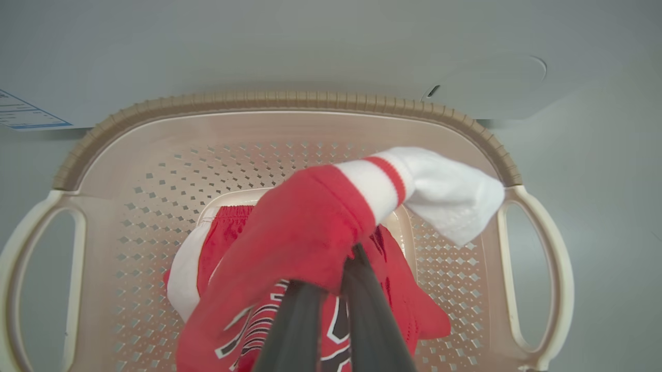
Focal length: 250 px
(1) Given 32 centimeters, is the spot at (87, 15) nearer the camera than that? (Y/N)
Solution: Y
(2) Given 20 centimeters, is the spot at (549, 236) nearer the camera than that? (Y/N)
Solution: Y
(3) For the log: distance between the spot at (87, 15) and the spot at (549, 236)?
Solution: roughly 0.26 meters
